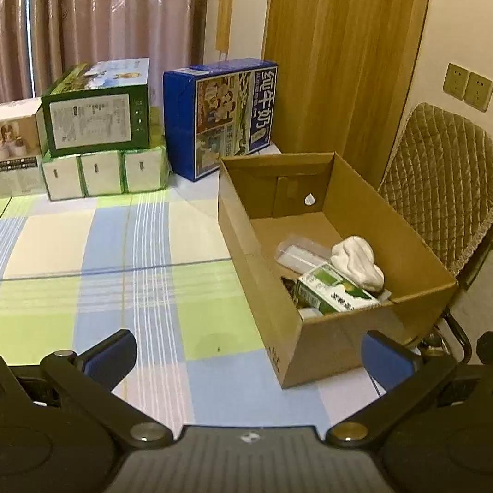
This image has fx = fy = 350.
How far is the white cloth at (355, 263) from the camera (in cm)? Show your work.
Physical span ≈ 8.2 cm
Endpoints: (342, 240), (371, 291)
Apparent span = √((371 − 342)² + (291 − 240)²) = 59 px
Depth = focal length × physical span ÷ apparent span = 350 × 8.2 ÷ 59 = 48.6 cm
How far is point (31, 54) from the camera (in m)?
1.130
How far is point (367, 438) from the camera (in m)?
0.058
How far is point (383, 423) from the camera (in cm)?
6.2
